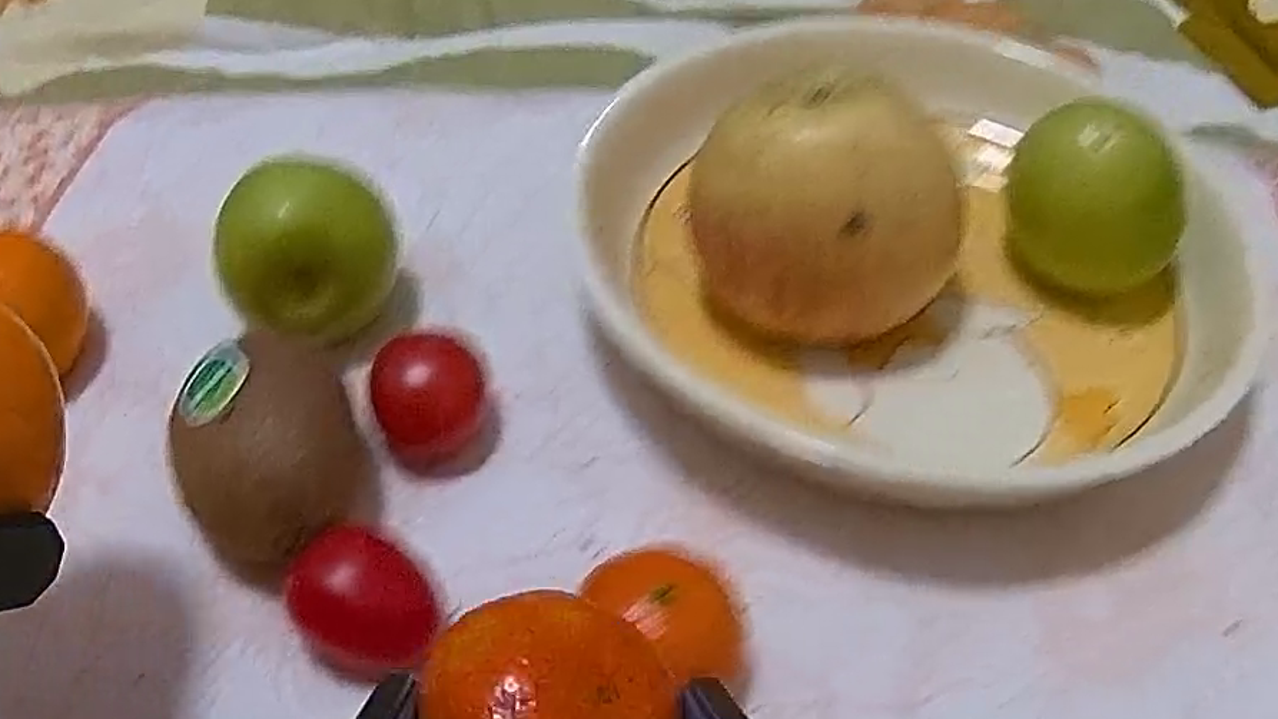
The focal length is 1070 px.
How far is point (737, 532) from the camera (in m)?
0.251
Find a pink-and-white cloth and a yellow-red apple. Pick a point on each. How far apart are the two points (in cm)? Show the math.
Pink-and-white cloth: at (1102, 711), depth: about 21.0 cm
Yellow-red apple: at (830, 214), depth: about 24.0 cm
Offset in the image plane: about 12.7 cm
Depth offset = 24.0 - 21.0 = 3.0 cm
Straight-line distance = sqrt(offset in the image plane^2 + depth offset^2) = sqrt(12.7^2 + 3.0^2) = 13.0 cm
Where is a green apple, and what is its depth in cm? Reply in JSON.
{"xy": [1092, 214], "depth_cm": 25.2}
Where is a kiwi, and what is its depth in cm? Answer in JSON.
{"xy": [258, 449], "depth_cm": 23.5}
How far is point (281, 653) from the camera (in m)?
0.241
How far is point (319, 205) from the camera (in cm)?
27.5
